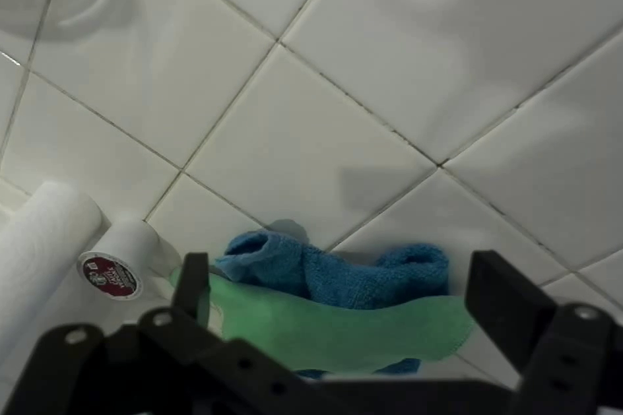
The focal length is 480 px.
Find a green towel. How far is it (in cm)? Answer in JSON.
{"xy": [313, 335], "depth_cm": 30.1}
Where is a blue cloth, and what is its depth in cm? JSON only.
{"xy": [266, 260], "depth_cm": 31.2}
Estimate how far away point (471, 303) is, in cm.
15.8
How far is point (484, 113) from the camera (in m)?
0.239
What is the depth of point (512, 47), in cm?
21.7
